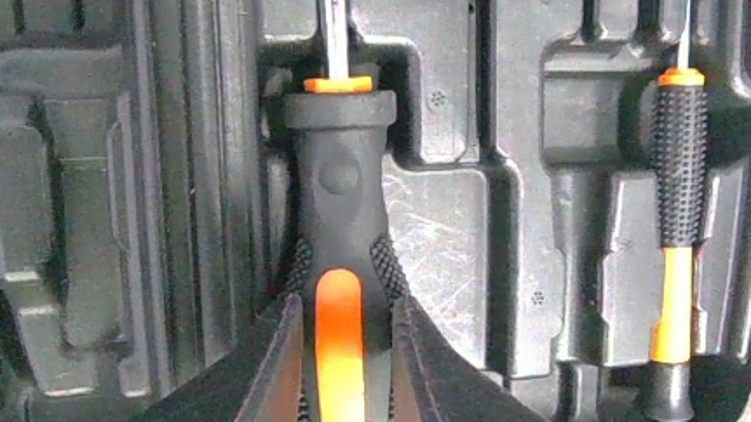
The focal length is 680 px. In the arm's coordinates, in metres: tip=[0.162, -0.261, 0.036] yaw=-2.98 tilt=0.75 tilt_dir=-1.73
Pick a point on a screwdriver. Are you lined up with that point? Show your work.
Screwdriver: pixel (680, 93)
Where the gripper would land, going straight down: (343, 313)
Error right in the picture ≈ 0.087 m
Error up in the picture ≈ 0.049 m
Picture right, in the arm's axes = (cos(yaw), sin(yaw)) = (cos(-2.98), sin(-2.98)) = (-0.987, -0.161)
Picture up, in the arm's axes = (-sin(yaw), cos(yaw)) = (0.161, -0.987)
Move = error right · picture right + error up · picture up = 0.087 · (-0.987, -0.161) + 0.049 · (0.161, -0.987) = (-0.078, -0.062) m
New position = tip + move = (0.162, -0.261) + (-0.078, -0.062) = (0.084, -0.323) m
Length of the move = √((-0.078)² + (-0.062)²) = 0.100 m
Lined up (within 0.02 m)? 0.100 ≥ 0.02, so no
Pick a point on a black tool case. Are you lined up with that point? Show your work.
Black tool case: pixel (145, 197)
Where the gripper would land, going straight down: (343, 313)
Error right in the picture ≈ -0.040 m
Error up in the picture ≈ 0.027 m
Picture right, in the arm's axes = (cos(yaw), sin(yaw)) = (cos(-2.98), sin(-2.98)) = (-0.987, -0.161)
Picture up, in the arm's axes = (-sin(yaw), cos(yaw)) = (0.161, -0.987)
Move = error right · picture right + error up · picture up = -0.040 · (-0.987, -0.161) + 0.027 · (0.161, -0.987) = (0.044, -0.020) m
New position = tip + move = (0.162, -0.261) + (0.044, -0.020) = (0.206, -0.281) m
Length of the move = √(0.044² + (-0.020)²) = 0.048 m
Lined up (within 0.02 m)? 0.048 ≥ 0.02, so no
